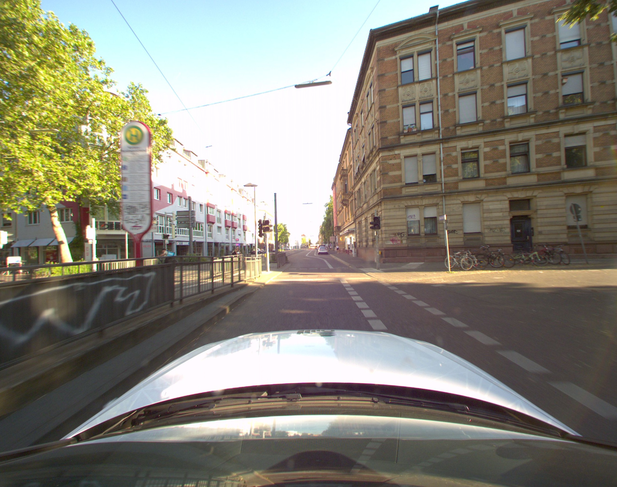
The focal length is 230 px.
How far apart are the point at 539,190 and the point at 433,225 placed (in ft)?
20.4

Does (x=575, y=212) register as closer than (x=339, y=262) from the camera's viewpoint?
Yes

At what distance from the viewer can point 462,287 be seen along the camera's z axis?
7.45m

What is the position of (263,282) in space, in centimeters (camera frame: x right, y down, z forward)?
(-201, 162, 939)

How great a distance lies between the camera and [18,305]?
2.09 metres

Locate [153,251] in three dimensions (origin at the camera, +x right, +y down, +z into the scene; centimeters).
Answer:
(-1929, 109, 2800)

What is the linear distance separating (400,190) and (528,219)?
8201mm

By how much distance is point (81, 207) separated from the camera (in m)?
22.7

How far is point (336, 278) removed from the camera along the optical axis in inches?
408

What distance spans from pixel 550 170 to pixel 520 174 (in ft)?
5.13

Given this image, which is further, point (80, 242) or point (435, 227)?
point (80, 242)

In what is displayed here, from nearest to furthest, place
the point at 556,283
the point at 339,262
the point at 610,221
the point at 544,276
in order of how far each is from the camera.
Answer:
the point at 556,283 → the point at 544,276 → the point at 610,221 → the point at 339,262

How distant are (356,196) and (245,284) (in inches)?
856

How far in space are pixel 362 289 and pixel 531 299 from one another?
13.8 feet

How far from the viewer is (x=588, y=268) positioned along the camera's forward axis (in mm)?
9980

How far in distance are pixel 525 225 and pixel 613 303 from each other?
1270 centimetres

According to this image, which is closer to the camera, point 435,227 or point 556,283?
point 556,283

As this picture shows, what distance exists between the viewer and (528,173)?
14.5 m

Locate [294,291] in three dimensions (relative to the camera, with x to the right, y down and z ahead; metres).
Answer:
(-0.61, 1.59, 7.50)

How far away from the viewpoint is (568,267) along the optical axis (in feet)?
34.4

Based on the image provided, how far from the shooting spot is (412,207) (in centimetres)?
1685

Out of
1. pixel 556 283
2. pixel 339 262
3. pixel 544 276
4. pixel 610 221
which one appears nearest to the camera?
pixel 556 283

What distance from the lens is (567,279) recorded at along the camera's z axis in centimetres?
796
